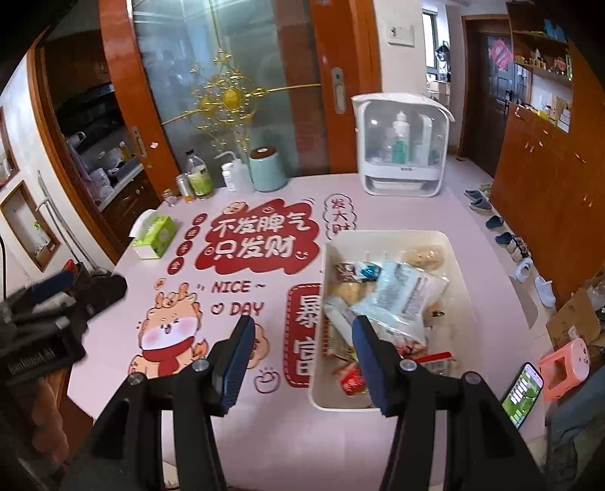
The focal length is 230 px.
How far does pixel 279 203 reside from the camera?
687 millimetres

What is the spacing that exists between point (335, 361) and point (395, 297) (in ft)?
0.45

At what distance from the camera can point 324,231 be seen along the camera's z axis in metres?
0.57

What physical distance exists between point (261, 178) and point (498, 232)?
75.94 inches

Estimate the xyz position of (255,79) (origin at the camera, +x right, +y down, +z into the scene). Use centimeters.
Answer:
(-15.5, -58.3, 56.5)

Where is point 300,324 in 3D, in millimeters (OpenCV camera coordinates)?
(-5, 118, 409)

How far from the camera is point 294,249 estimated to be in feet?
1.78

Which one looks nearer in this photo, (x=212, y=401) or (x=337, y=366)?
(x=212, y=401)

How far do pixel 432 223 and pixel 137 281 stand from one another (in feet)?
2.77

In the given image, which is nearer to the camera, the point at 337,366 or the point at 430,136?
the point at 337,366

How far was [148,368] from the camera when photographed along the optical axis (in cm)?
36.4

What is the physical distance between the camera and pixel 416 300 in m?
0.32

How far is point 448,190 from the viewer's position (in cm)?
64.2

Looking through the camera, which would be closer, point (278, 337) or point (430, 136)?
point (278, 337)

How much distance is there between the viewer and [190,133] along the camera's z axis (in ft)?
2.29

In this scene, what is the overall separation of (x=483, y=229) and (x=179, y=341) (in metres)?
2.08

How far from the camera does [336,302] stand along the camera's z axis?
34.5cm

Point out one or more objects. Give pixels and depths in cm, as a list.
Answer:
- snacks [382,298]: 33.6 cm
- pink table [264,426]: 28.8 cm
- printed label [402,291]: 34.5 cm
- cream plastic bin [459,315]: 31.6 cm
- pale round pastry [423,257]: 38.4 cm
